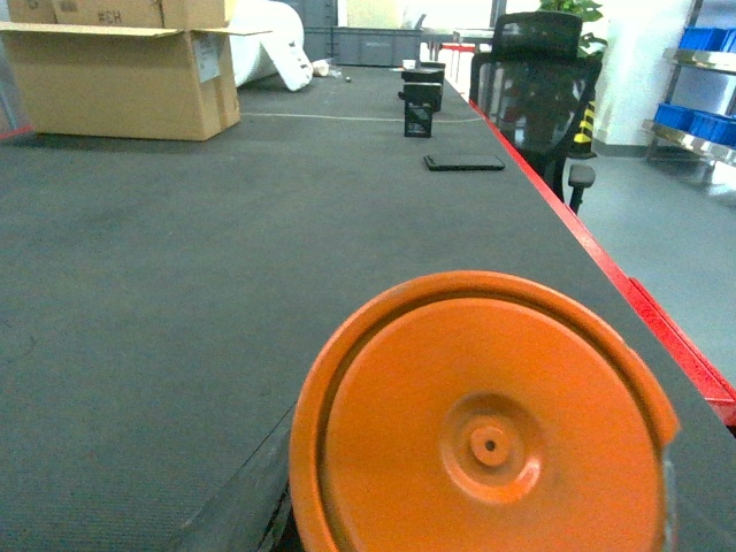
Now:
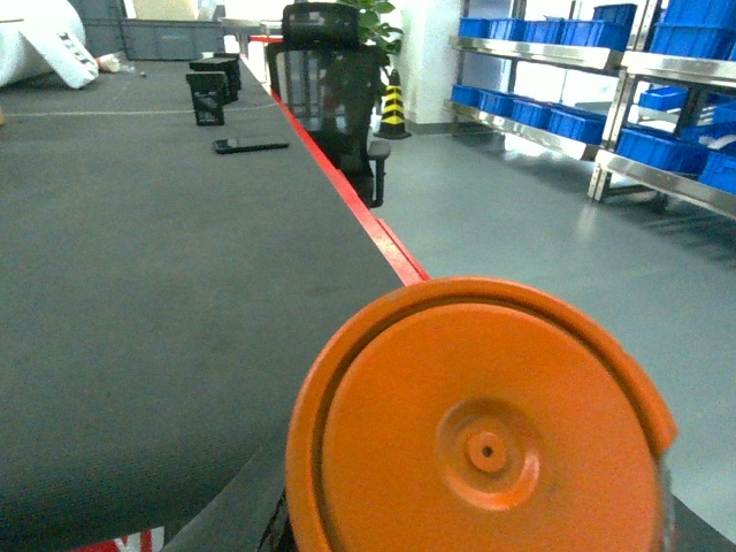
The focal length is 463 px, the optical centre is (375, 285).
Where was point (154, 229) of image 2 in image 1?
[377, 250]
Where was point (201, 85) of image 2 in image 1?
[416, 96]
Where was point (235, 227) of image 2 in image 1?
[460, 259]
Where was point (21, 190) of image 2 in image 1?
[254, 189]
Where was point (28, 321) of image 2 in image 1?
[269, 340]
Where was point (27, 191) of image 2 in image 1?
[259, 191]
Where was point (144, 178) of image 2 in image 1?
[360, 189]
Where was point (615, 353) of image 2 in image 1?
on the gripper
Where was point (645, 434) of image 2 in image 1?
on the gripper
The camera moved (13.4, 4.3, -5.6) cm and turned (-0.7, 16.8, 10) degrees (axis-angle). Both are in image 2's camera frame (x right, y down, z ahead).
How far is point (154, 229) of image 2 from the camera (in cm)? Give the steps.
In image 1: (377, 250)
Lens distortion: small
With the camera's turn undone = (377, 250) rotated by (0.7, -16.8, -10) degrees = (231, 255)
Shift in x = 231 - 154 = 77 px
Pixels from centre = 231 - 375 = -144 px
Depth = (focal length · move right - pixels from centre · move ahead) / shift = (463 · 13.4 - (-144) · (-5.6)) / 77 = (6204.2 - 806.4) / 77 = 5397.8 / 77 = 70.1 cm
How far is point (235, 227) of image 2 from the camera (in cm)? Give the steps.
In image 1: (460, 259)
Lens distortion: small
With the camera's turn undone = (460, 259) rotated by (0.7, -16.8, -10) degrees = (318, 251)
Shift in x = 318 - 235 = 83 px
Pixels from centre = 318 - 375 = -57 px
Depth = (focal length · move right - pixels from centre · move ahead) / shift = (463 · 13.4 - (-57) · (-5.6)) / 83 = (6204.2 - 319.2) / 83 = 5885 / 83 = 70.9 cm
